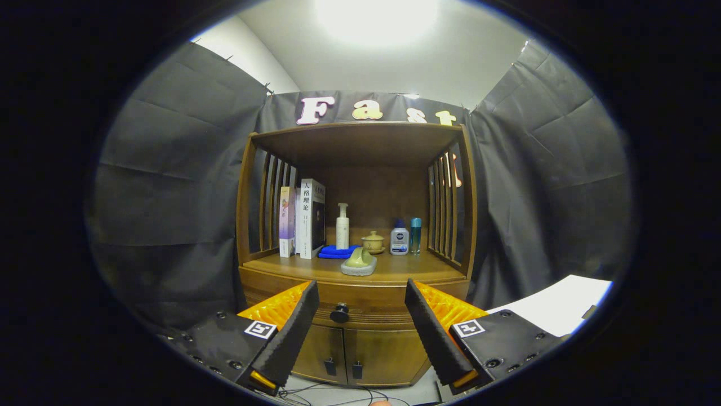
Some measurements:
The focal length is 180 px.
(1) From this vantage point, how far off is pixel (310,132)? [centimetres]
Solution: 41.0
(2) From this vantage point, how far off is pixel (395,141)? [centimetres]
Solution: 46.8
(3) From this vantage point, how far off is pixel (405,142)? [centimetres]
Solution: 47.5
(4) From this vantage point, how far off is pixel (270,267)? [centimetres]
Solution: 38.9
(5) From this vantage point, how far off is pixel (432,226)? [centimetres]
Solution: 65.3
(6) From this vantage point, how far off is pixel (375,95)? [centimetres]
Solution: 150.1
